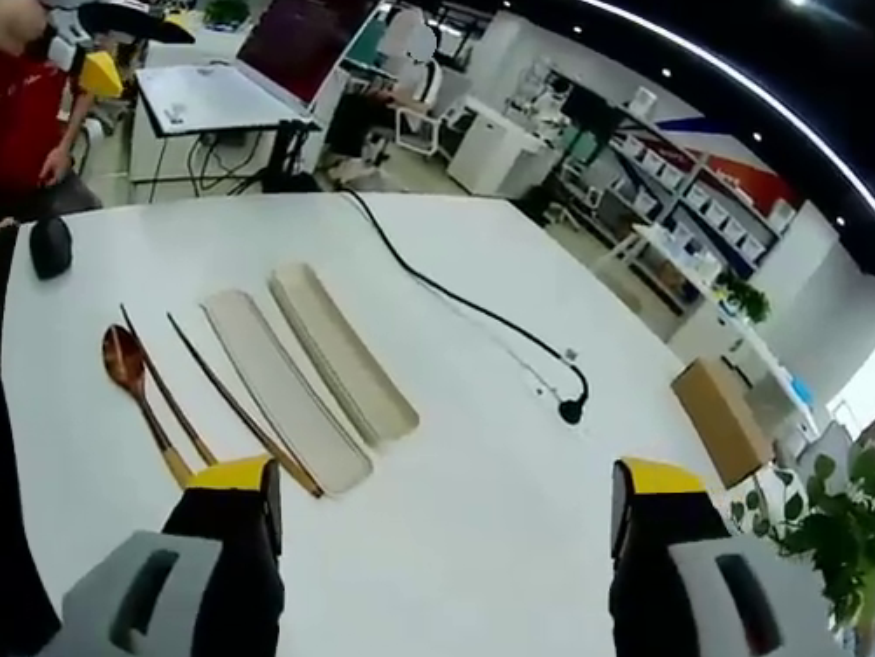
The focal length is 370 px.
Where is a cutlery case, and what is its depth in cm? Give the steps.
Position in the image: (318, 360)
Edges: (316, 370), (359, 339)
Size in the image = sqrt((359 - 316)**2 + (370 - 339)**2) = 53 px
Real size ~ 5.4 cm
Depth = focal length * real size / size in the image = 370 * 5.4 / 53 = 37.7 cm
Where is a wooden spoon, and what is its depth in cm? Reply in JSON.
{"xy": [137, 385], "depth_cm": 22.6}
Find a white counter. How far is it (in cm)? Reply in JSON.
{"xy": [437, 593], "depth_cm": 22.7}
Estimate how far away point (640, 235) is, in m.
2.83
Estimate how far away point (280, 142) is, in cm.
69.6
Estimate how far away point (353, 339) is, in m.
0.37
